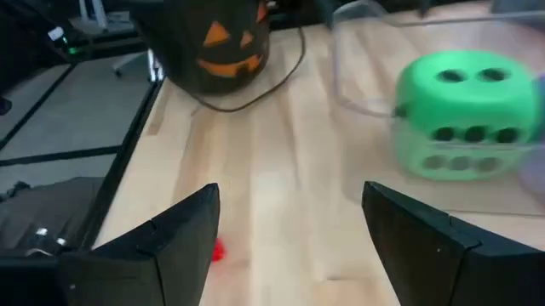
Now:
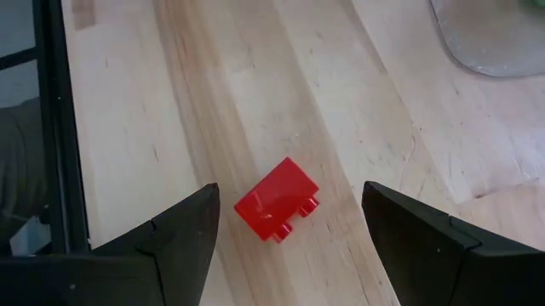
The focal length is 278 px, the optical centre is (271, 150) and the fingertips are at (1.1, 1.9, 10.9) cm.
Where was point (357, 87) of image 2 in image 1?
[279, 195]
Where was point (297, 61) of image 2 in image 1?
[250, 175]
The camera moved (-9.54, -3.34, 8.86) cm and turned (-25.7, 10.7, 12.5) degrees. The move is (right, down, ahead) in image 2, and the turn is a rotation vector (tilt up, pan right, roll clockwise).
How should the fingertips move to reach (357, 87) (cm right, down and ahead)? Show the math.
Same point in image 1: (279, 195)
Lens distortion: small
Without the rotation = (279, 195) rotated by (25.7, -10.7, -12.5) degrees = (221, 71)
Disparity in x = 221 − 357 = -136 px
Pixels from centre = 221 − 271 = -50 px
Depth = (focal length × move right − pixels from centre × move ahead) ÷ disparity = (278 × (-9.54) − (-50) × 8.86) ÷ (-136) = (-2652.12 − (-443)) ÷ (-136) = -2209.12 ÷ (-136) = 16.2 cm
Right of the camera = (x − centre x) × depth ÷ focal length = (357 − 271) × 16.2 ÷ 278 = 5.0 cm
Down from the camera = (y − centre y) × depth ÷ focal length = (87 − 150) × 16.2 ÷ 278 = -3.7 cm
Offset = (right, down, depth) − fingertips = (5.0, -3.7, 16.2) − (1.1, 1.9, 10.9) = (3.9, -5.6, 5.3) cm
Between the fingers? no
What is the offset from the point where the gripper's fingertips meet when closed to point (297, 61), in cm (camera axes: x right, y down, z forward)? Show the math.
Same point in image 1: (250, 175)
Lens distortion: small
Without the rotation = (250, 175) rotated by (25.7, -10.7, -12.5) degrees = (185, 56)
Disparity in x = 185 − 297 = -112 px
Pixels from centre = 185 − 271 = -86 px
Depth = (focal length × move right − pixels from centre × move ahead) ÷ disparity = (278 × (-9.54) − (-86) × 8.86) ÷ (-112) = (-2652.12 − (-761.96)) ÷ (-112) = -1890.16 ÷ (-112) = 16.9 cm
Right of the camera = (x − centre x) × depth ÷ focal length = (297 − 271) × 16.9 ÷ 278 = 1.6 cm
Down from the camera = (y − centre y) × depth ÷ focal length = (61 − 150) × 16.9 ÷ 278 = -5.4 cm
Offset = (right, down, depth) − fingertips = (1.6, -5.4, 16.9) − (1.1, 1.9, 10.9) = (0.5, -7.3, 6.0) cm
Between the fingers? no
